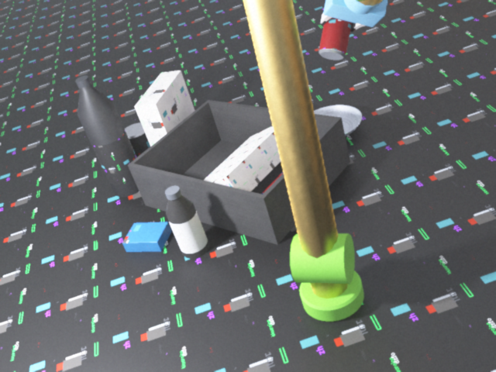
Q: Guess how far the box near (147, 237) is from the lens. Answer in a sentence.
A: It's about 1.34 meters away.
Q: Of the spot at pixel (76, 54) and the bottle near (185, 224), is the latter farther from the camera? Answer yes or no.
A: no
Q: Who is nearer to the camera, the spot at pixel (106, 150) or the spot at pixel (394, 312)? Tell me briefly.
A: the spot at pixel (394, 312)
